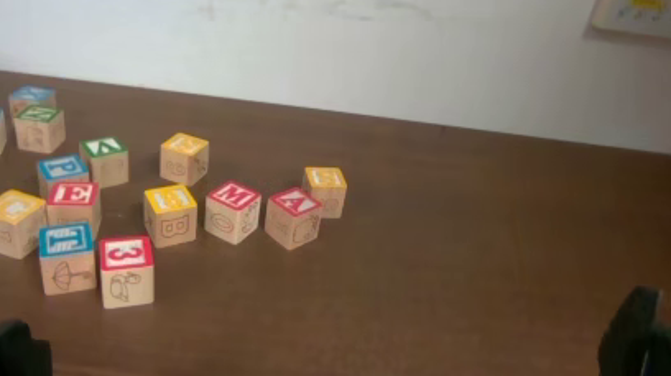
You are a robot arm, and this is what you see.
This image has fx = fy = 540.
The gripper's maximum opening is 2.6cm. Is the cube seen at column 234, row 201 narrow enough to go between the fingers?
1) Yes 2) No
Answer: 2) No
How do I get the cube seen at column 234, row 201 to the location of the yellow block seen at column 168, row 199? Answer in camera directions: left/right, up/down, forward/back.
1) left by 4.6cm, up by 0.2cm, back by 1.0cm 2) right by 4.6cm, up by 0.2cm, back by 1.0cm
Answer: 1) left by 4.6cm, up by 0.2cm, back by 1.0cm
